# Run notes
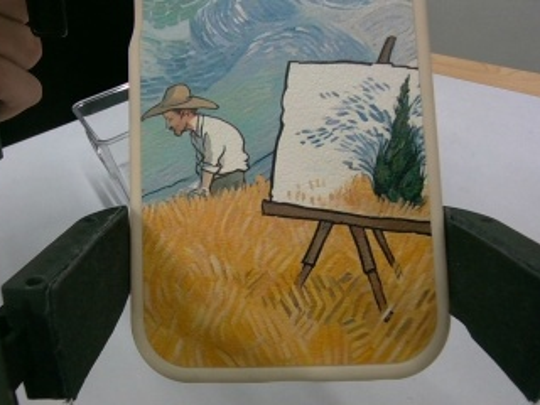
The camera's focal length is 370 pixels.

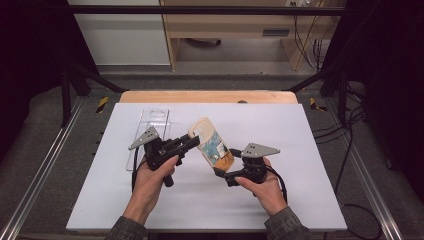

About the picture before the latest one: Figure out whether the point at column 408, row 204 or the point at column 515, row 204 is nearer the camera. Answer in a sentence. The point at column 408, row 204 is nearer the lens.
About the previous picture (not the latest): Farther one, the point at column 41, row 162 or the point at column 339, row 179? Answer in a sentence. I'd go with the point at column 41, row 162.
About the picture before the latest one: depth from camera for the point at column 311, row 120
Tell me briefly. 9.1 cm from the camera.
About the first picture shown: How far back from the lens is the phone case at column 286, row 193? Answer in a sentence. That's 8.9 cm.
